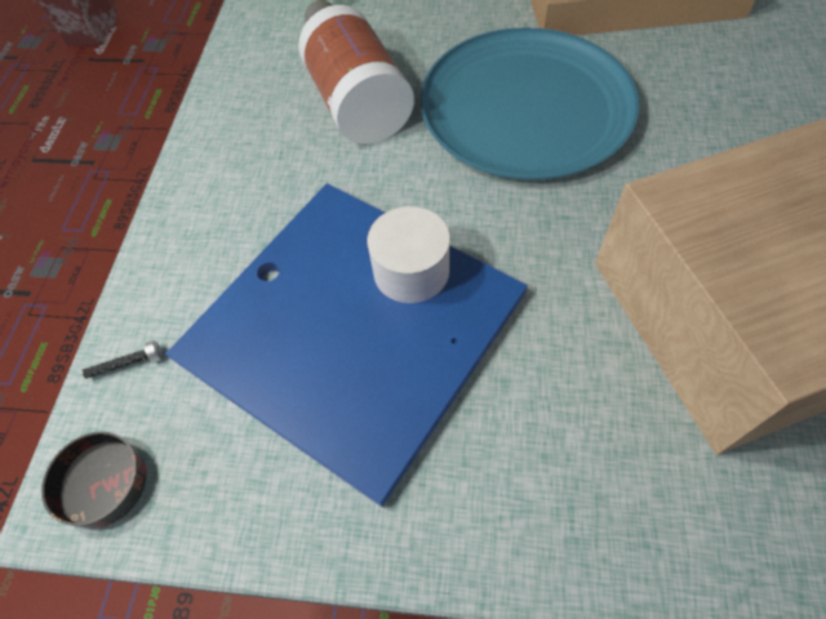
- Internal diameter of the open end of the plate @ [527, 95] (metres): 0.181 m
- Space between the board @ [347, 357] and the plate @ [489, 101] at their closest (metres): 0.074 m
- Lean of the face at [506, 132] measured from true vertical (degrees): 90 degrees
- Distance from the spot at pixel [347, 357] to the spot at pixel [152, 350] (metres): 0.135 m
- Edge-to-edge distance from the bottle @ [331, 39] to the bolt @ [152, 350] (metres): 0.218 m
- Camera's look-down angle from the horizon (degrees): 60 degrees
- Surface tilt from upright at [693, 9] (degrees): 0 degrees
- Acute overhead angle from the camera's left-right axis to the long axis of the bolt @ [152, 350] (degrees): 20 degrees
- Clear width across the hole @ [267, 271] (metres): 0.017 m
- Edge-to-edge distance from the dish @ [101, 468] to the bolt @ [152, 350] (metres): 0.047 m
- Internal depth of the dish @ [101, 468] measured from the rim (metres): 0.014 m
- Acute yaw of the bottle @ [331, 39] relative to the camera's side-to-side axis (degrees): 66 degrees
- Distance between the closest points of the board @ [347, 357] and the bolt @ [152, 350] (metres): 0.005 m
